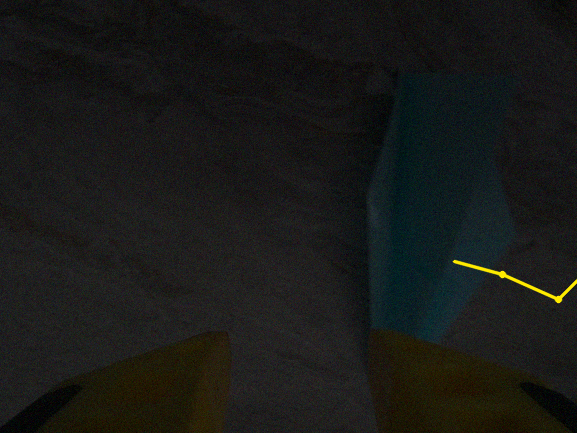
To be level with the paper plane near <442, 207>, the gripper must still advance 91 mm.
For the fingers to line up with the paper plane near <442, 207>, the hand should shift 71 mm to the right.
